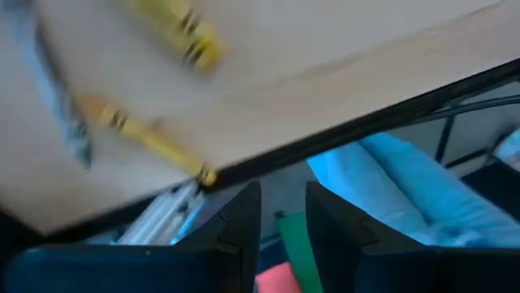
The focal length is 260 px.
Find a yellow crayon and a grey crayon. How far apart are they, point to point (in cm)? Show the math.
Yellow crayon: pixel (112, 118), depth ≈ 14.2 cm
Grey crayon: pixel (57, 94), depth ≈ 12.6 cm
Difference across the image ≈ 2.0 cm
Depth difference = 14.2 - 12.6 = 1.6 cm
Distance = sqrt(difference across the image^2 + depth difference^2) = sqrt(2.0^2 + 1.6^2) = 2.6 cm
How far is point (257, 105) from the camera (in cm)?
16.4
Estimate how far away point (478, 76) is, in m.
0.20
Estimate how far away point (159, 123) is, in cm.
15.4
